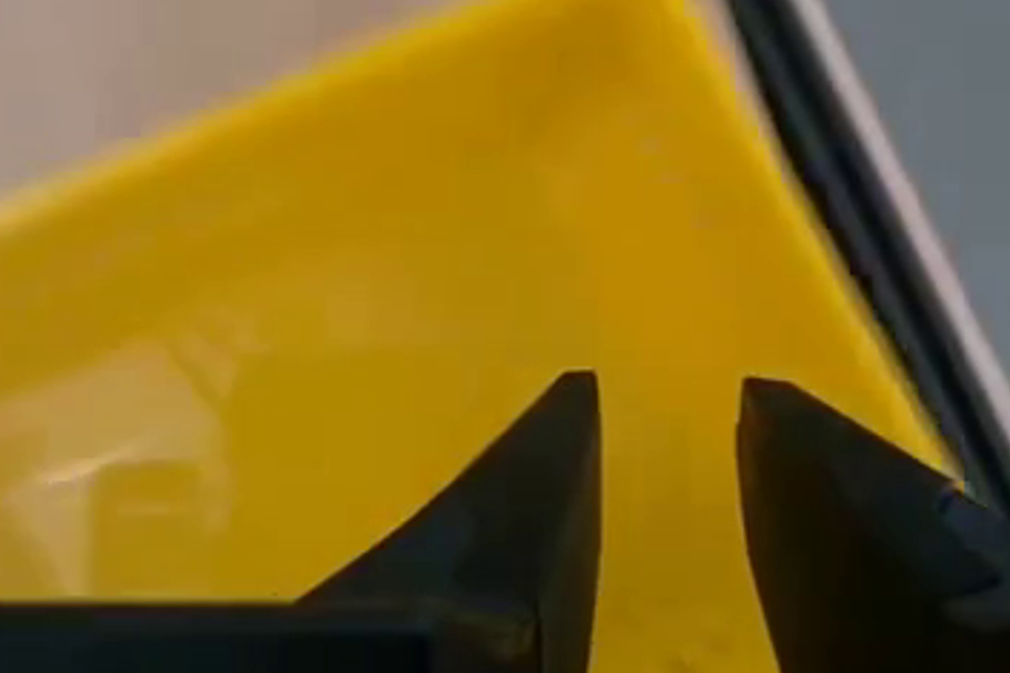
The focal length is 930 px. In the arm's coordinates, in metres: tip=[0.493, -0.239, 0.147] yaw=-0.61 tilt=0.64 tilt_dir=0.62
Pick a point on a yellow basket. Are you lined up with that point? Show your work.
Yellow basket: pixel (155, 379)
Going straight down, the gripper lands at: (524, 437)
Gap right in the picture ≈ -0.076 m
Gap up in the picture ≈ 0.009 m
Picture right, in the arm's axes = (cos(yaw), sin(yaw)) = (cos(-0.61), sin(-0.61)) = (0.820, -0.573)
Picture up, in the arm's axes = (-sin(yaw), cos(yaw)) = (0.573, 0.820)
Move = gap right · picture right + gap up · picture up = -0.076 · (0.820, -0.573) + 0.009 · (0.573, 0.820) = (-0.057, 0.051) m
New position = tip + move = (0.493, -0.239) + (-0.057, 0.051) = (0.436, -0.188) m
Length of the move = √((-0.057)² + 0.051²) = 0.076 m
Lined up (within 0.02 m)? 0.076 ≥ 0.02, so no
